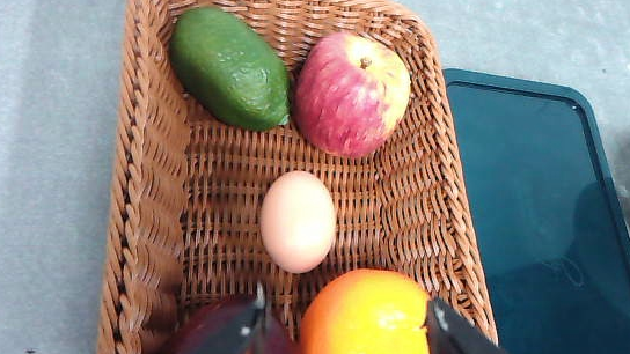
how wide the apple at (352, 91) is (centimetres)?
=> 6.6 cm.
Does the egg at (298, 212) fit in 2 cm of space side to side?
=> No.
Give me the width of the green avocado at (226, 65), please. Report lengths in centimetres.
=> 5.4 cm.
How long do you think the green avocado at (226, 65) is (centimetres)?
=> 8.4 cm.
